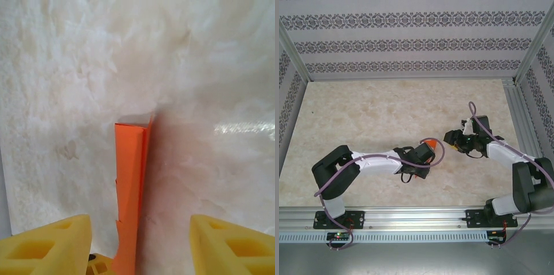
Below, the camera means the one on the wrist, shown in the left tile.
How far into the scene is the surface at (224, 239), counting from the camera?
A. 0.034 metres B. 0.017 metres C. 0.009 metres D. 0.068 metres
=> D
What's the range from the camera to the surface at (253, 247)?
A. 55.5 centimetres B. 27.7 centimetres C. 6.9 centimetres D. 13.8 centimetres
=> C
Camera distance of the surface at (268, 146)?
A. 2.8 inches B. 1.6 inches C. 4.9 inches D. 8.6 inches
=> C
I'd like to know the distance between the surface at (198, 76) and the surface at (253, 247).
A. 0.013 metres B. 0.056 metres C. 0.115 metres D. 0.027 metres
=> C
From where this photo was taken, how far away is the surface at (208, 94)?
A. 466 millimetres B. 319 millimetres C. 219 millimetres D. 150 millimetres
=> D
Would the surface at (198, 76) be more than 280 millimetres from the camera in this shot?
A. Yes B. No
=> B
